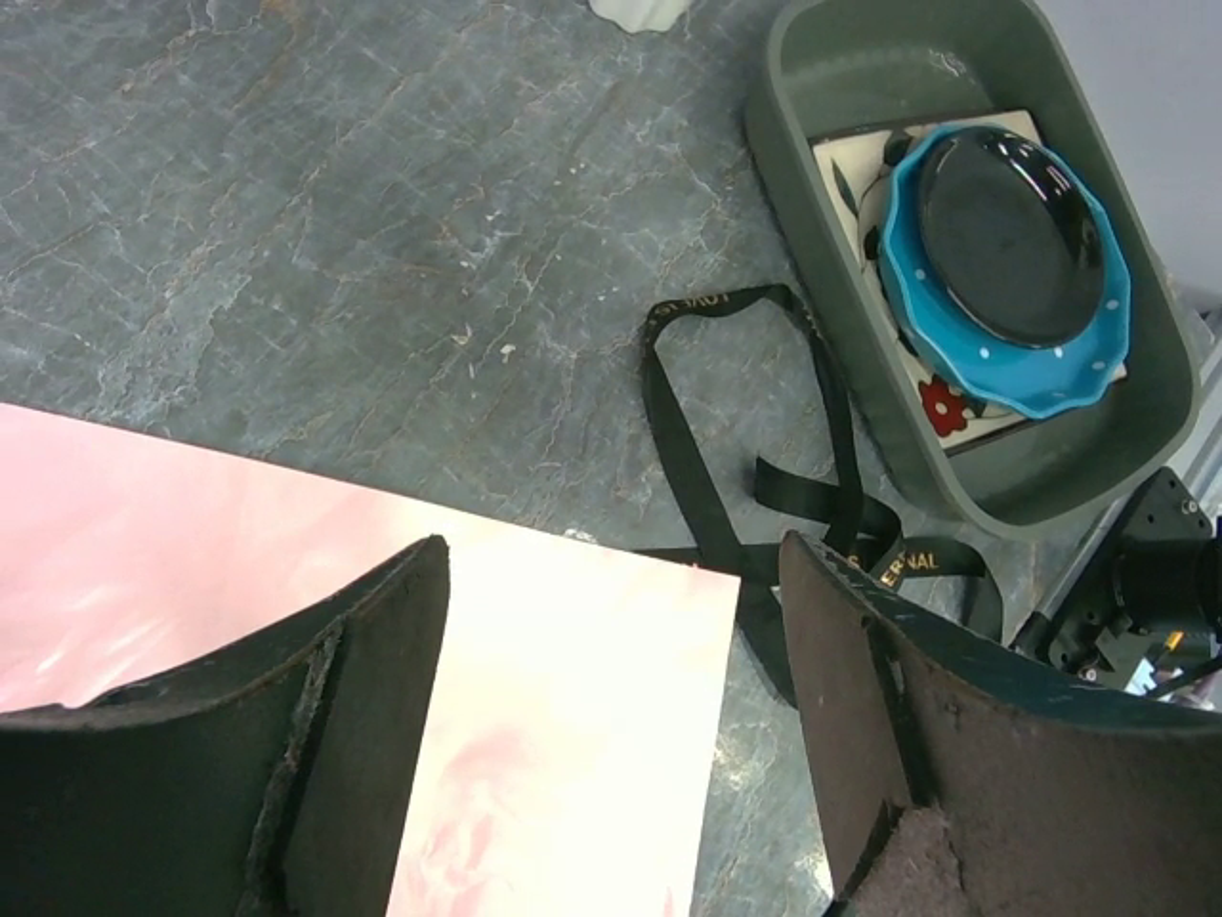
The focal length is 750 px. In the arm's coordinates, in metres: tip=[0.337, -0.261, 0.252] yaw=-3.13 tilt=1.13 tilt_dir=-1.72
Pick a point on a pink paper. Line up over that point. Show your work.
Pink paper: at (149, 553)
Where the gripper would land: (458, 598)
Offset right in the image ≈ -0.136 m
Offset up in the image ≈ 0.017 m
Image right, in the arm's axes = (cos(yaw), sin(yaw)) = (cos(-3.13), sin(-3.13)) = (-1.000, -0.012)
Image up, in the arm's axes = (-sin(yaw), cos(yaw)) = (0.012, -1.000)
Move = offset right × image right + offset up × image up = -0.136 × (-1.000, -0.012) + 0.017 × (0.012, -1.000) = (0.136, -0.015) m
New position = tip + move = (0.337, -0.261) + (0.136, -0.015) = (0.473, -0.276) m
Distance to move = √(0.136² + (-0.015)²) = 0.137 m
Already lined up (within 0.02 m)? 0.137 ≥ 0.02, so no
